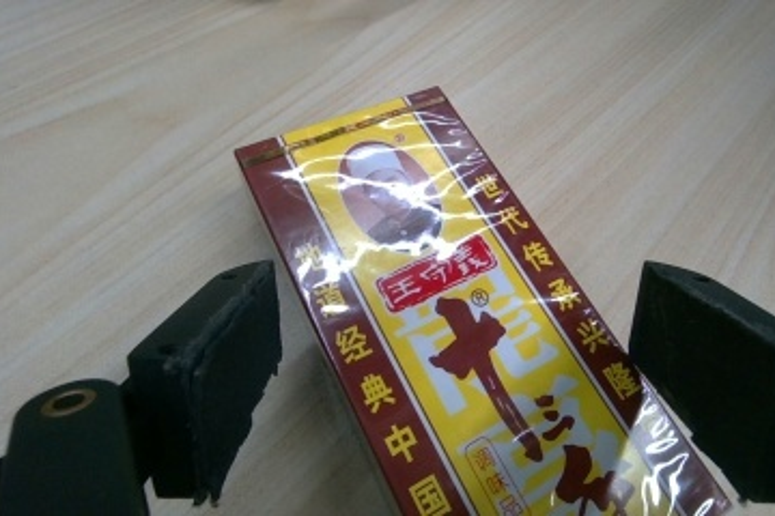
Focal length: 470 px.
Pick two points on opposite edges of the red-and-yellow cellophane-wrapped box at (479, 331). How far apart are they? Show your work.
True span ≈ 5.7 cm
Edge pixels: (357, 416), (566, 272)
Span in pixels = √((566 - 357)² + (416 - 272)²) = 254 px
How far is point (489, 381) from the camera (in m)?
0.096
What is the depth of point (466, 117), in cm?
16.0
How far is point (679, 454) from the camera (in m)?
0.094
